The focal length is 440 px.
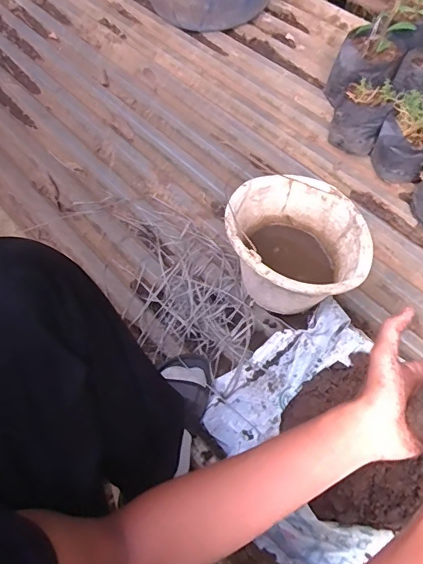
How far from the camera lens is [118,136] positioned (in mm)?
1095

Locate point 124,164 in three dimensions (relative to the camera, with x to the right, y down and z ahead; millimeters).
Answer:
(-208, -281, 1050)

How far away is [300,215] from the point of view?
829 millimetres

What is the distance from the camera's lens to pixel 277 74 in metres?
1.18

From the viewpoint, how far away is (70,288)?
1.237 feet

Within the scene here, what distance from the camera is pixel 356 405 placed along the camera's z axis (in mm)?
408

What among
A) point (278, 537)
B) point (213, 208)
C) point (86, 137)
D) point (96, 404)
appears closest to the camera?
point (96, 404)

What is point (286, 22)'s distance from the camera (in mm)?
1290

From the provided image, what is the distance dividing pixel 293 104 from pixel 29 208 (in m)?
0.70

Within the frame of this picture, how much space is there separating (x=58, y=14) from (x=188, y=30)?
418mm

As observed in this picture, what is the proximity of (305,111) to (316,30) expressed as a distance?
33.8cm

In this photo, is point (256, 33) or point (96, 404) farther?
point (256, 33)

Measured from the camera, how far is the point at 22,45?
1.26 metres

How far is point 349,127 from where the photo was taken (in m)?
0.97

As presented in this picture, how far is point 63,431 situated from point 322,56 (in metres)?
1.22

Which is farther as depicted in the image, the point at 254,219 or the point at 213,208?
the point at 213,208

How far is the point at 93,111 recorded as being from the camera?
3.712ft

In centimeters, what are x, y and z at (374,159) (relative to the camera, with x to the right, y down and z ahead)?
(36.9, -27.9, 100.3)

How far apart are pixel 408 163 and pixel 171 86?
2.082 ft

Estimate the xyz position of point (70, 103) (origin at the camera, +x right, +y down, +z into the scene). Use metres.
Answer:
(-0.370, -0.467, 1.140)

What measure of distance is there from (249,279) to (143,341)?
0.755 ft

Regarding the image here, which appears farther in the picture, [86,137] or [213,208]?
[86,137]

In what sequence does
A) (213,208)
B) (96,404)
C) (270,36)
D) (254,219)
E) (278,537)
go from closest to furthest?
(96,404) → (278,537) → (254,219) → (213,208) → (270,36)
